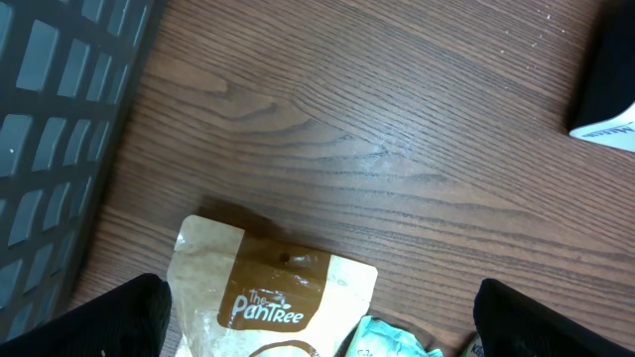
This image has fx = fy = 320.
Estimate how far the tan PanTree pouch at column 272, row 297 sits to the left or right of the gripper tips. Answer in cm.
left: 3.2
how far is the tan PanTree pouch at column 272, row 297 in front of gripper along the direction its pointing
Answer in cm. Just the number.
9.7
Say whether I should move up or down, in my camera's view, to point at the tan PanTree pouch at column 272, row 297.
down
